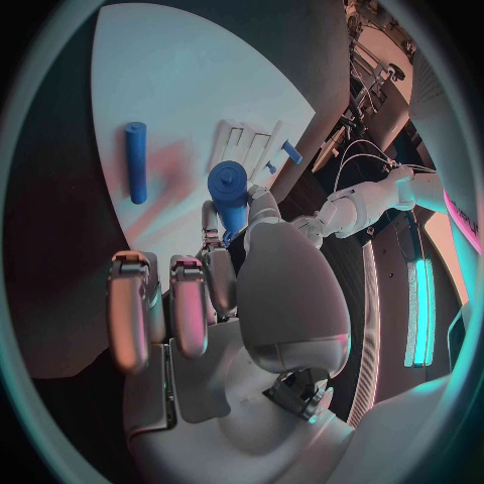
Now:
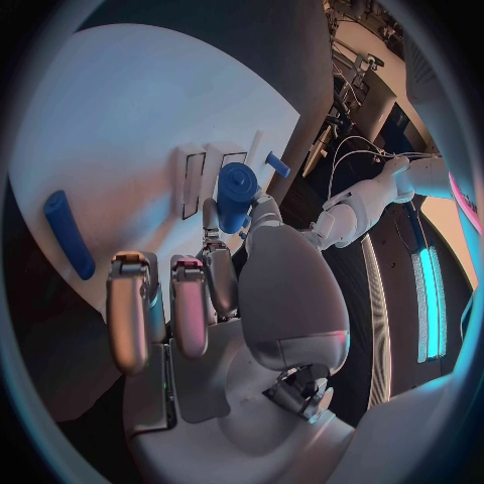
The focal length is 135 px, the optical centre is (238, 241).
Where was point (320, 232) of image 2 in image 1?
[322, 219]
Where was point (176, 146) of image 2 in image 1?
[222, 119]
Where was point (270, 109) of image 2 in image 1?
[291, 104]
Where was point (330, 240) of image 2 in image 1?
[330, 228]
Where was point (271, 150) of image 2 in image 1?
[288, 138]
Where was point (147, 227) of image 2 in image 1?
[188, 178]
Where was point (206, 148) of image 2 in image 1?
[243, 125]
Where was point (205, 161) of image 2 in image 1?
[241, 136]
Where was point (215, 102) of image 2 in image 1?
[253, 93]
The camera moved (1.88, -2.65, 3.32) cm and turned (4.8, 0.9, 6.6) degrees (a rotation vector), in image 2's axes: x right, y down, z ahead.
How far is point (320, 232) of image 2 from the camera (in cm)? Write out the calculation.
In image 1: (322, 219)
Lens distortion: too large to triangulate
Estimated depth ~ 28.4 cm
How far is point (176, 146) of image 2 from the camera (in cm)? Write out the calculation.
In image 1: (222, 119)
Lens distortion: too large to triangulate
Estimated depth ~ 8.5 cm
